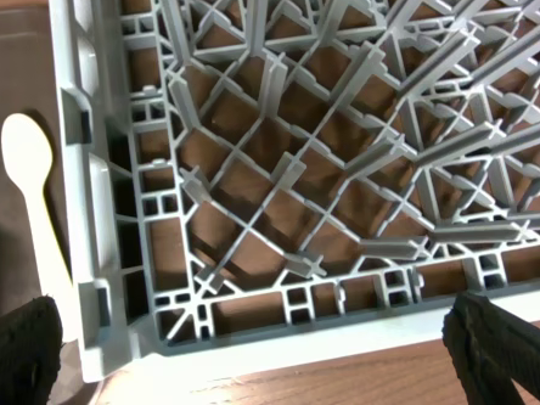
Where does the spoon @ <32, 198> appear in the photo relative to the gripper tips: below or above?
In the photo, the spoon @ <32, 198> is above the gripper tips.
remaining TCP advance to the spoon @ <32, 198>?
0.171 m or so.
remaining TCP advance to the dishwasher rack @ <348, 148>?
0.207 m or so.
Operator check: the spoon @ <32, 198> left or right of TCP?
For the spoon @ <32, 198>, it's left.
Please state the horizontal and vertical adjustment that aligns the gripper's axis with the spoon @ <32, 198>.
The in-plane displacement from the gripper axis to the spoon @ <32, 198> amounts to 0.150 m to the left and 0.051 m down.
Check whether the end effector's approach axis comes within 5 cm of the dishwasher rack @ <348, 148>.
Nope
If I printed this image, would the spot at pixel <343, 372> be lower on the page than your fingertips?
Yep.
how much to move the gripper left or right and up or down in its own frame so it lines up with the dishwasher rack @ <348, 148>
Move the gripper 0.074 m to the right and 0.027 m down.
